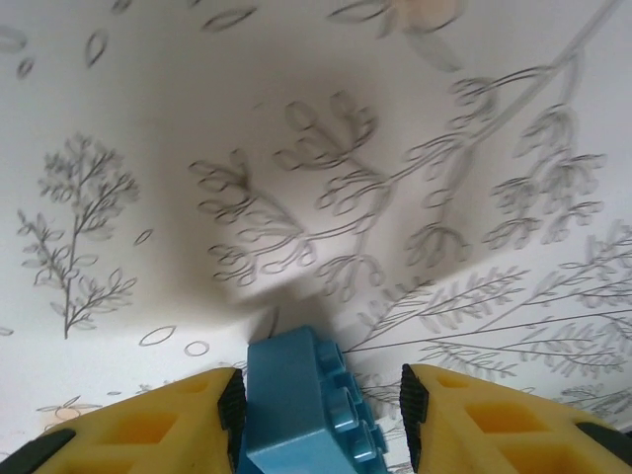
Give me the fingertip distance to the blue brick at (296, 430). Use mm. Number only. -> 12
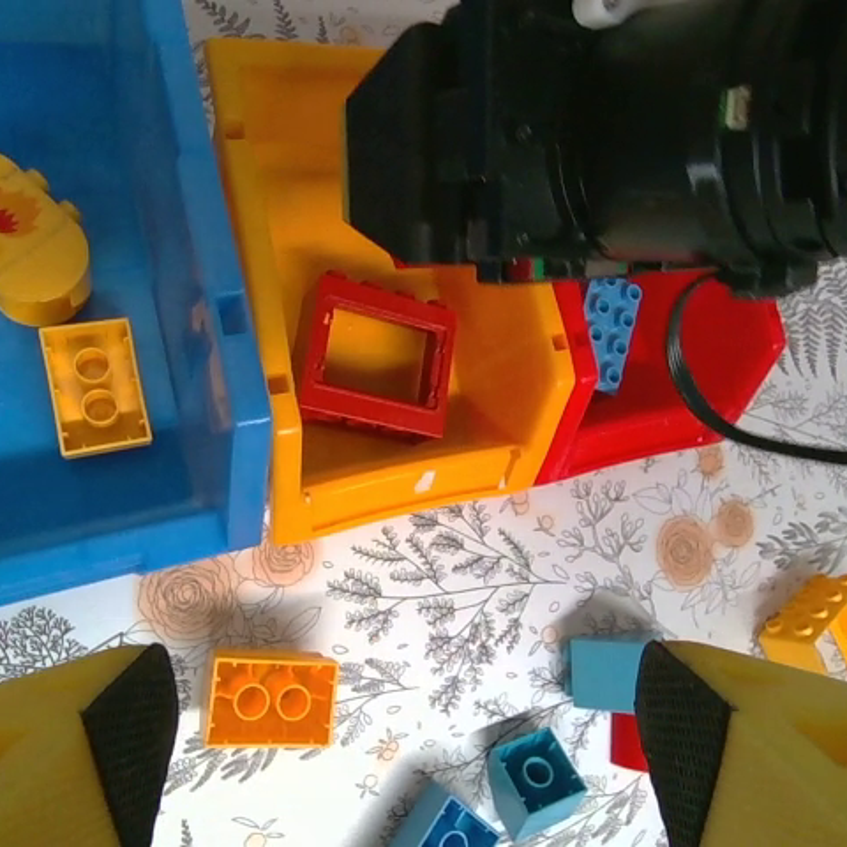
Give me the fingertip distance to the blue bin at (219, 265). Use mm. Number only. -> 134
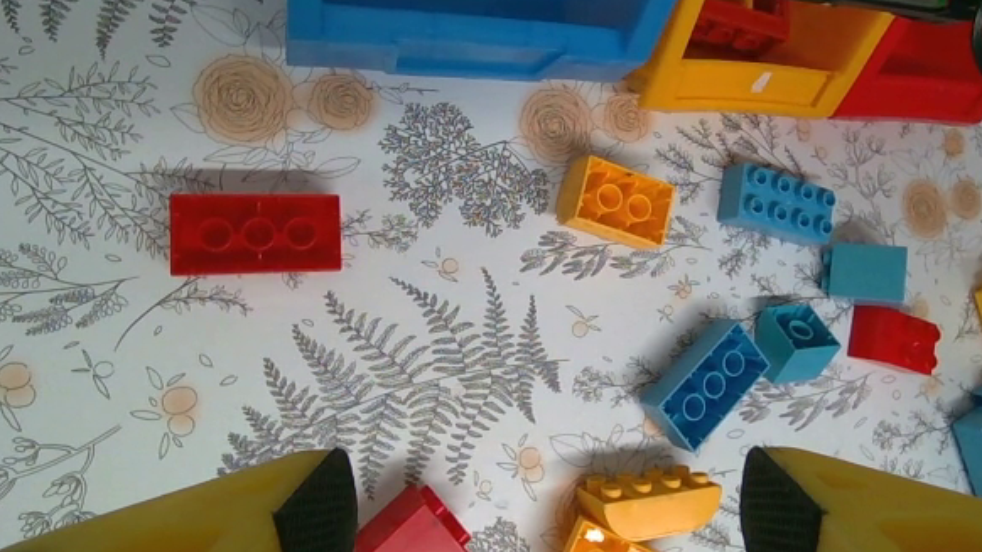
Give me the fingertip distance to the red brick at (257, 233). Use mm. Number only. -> 209
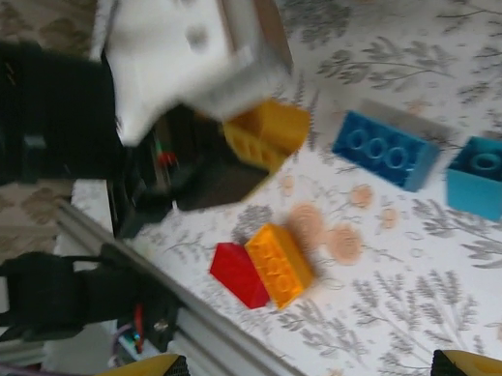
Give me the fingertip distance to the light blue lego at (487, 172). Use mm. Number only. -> 155
